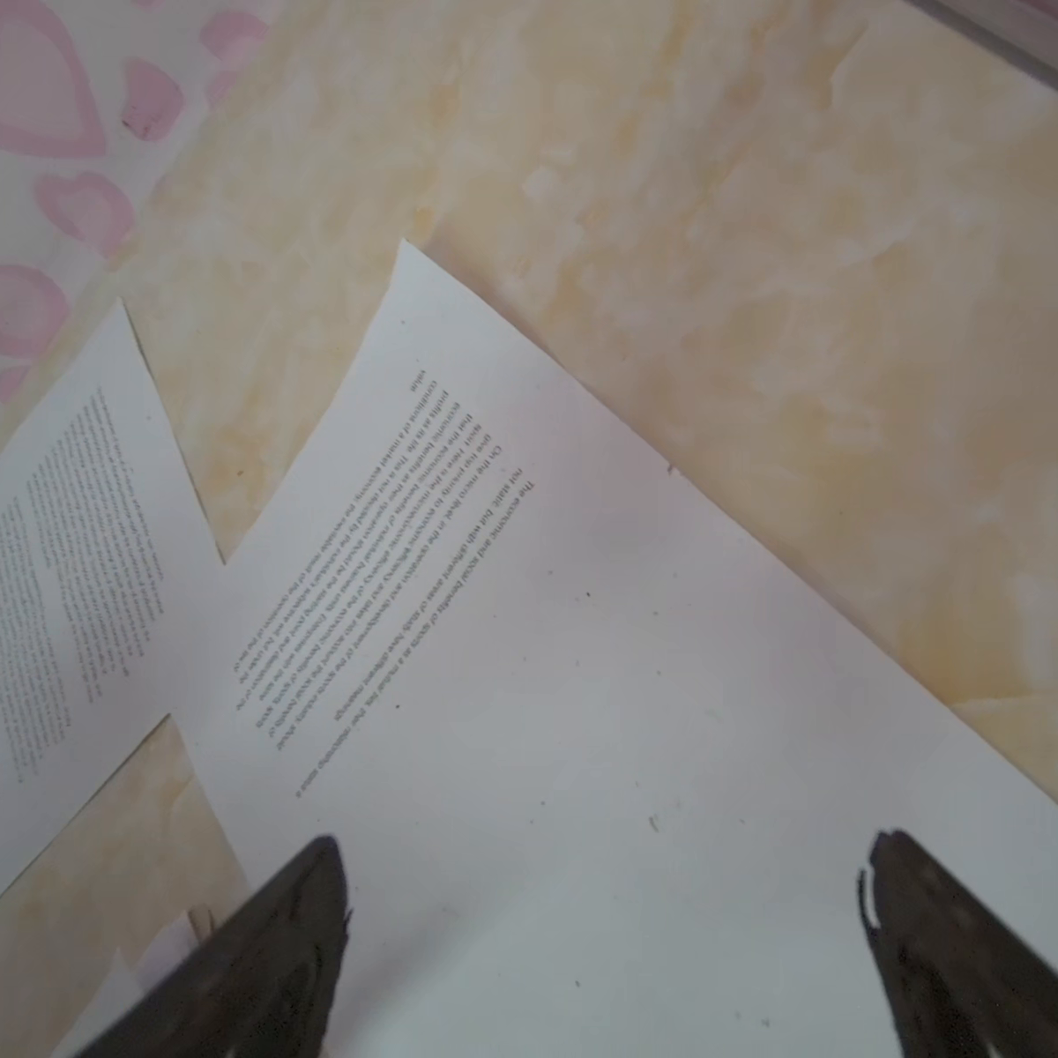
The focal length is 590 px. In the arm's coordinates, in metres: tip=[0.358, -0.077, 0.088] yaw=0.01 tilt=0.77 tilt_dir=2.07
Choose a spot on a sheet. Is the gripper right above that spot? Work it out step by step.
Sheet: pixel (13, 659)
Spot straight below the gripper: (714, 781)
Offset right in the picture ≈ -0.365 m
Offset up in the picture ≈ 0.034 m
Picture right, in the arm's axes = (cos(yaw), sin(yaw)) = (cos(0.01), sin(0.01)) = (1.000, 0.010)
Picture up, in the arm's axes = (-sin(yaw), cos(yaw)) = (-0.010, 1.000)
Move = offset right · picture right + offset up · picture up = -0.365 · (1.000, 0.010) + 0.034 · (-0.010, 1.000) = (-0.365, 0.030) m
Target = tip + move = (0.358, -0.077) + (-0.365, 0.030) = (-0.007, -0.047) m
Length of the move = √((-0.365)² + 0.030²) = 0.366 m
Lined up (within 0.02 m)? 0.366 ≥ 0.02, so no
